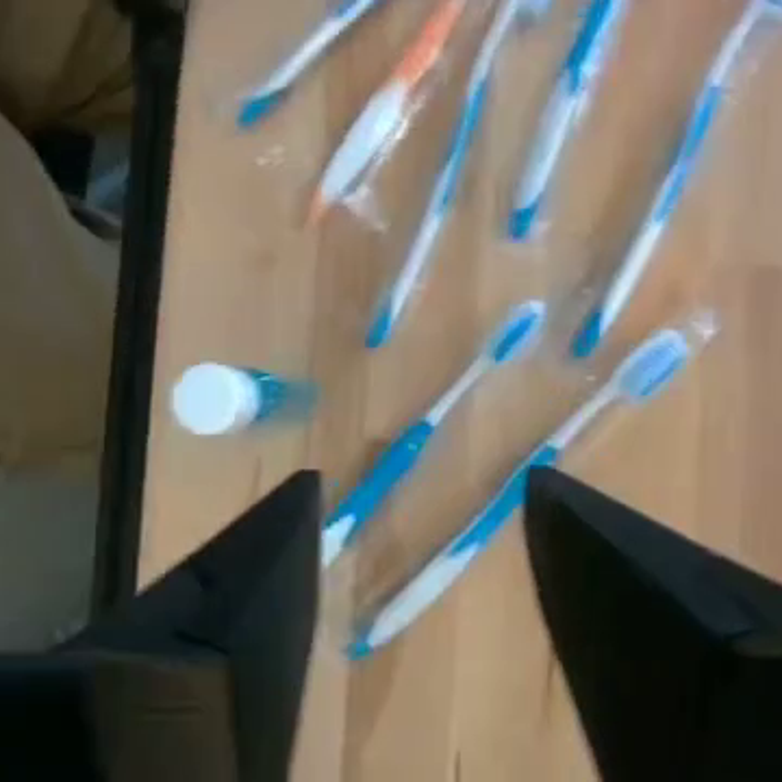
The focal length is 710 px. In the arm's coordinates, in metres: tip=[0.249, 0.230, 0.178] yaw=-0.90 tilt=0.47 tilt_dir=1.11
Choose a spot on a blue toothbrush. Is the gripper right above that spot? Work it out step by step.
Blue toothbrush: pixel (483, 68)
Going straight down, the gripper lands at: (492, 460)
Error right in the picture ≈ -0.002 m
Error up in the picture ≈ 0.161 m
Picture right, in the arm's axes = (cos(yaw), sin(yaw)) = (cos(-0.90), sin(-0.90)) = (0.622, -0.783)
Picture up, in the arm's axes = (-sin(yaw), cos(yaw)) = (0.783, 0.622)
Move = error right × picture right + error up × picture up = -0.002 × (0.622, -0.783) + 0.161 × (0.783, 0.622) = (0.125, 0.102) m
Target = tip + move = (0.249, 0.230) + (0.125, 0.102) = (0.374, 0.332) m
Length of the move = √(0.125² + 0.102²) = 0.161 m
Lined up (within 0.02 m)? 0.161 ≥ 0.02, so no
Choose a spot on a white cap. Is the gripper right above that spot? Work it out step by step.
White cap: pixel (216, 389)
Going straight down, the gripper lands at: (492, 460)
Error right in the picture ≈ -0.080 m
Error up in the picture ≈ 0.024 m
Picture right, in the arm's axes = (cos(yaw), sin(yaw)) = (cos(-0.90), sin(-0.90)) = (0.622, -0.783)
Picture up, in the arm's axes = (-sin(yaw), cos(yaw)) = (0.783, 0.622)
Move = error right × picture right + error up × picture up = -0.080 × (0.622, -0.783) + 0.024 × (0.783, 0.622) = (-0.031, 0.078) m
Target = tip + move = (0.249, 0.230) + (-0.031, 0.078) = (0.218, 0.308) m
Length of the move = √((-0.031)² + 0.078²) = 0.084 m
Lined up (within 0.02 m)? 0.084 ≥ 0.02, so no
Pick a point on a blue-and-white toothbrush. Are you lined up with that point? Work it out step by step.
Blue-and-white toothbrush: pixel (661, 357)
Going straight down, the gripper lands at: (492, 460)
Error right in the picture ≈ 0.065 m
Error up in the picture ≈ 0.040 m
Picture right, in the arm's axes = (cos(yaw), sin(yaw)) = (cos(-0.90), sin(-0.90)) = (0.622, -0.783)
Picture up, in the arm's axes = (-sin(yaw), cos(yaw)) = (0.783, 0.622)
Move = error right × picture right + error up × picture up = 0.065 × (0.622, -0.783) + 0.040 × (0.783, 0.622) = (0.072, -0.026) m
Target = tip + move = (0.249, 0.230) + (0.072, -0.026) = (0.321, 0.204) m
Length of the move = √(0.072² + (-0.026)²) = 0.077 m
Lined up (within 0.02 m)? 0.077 ≥ 0.02, so no
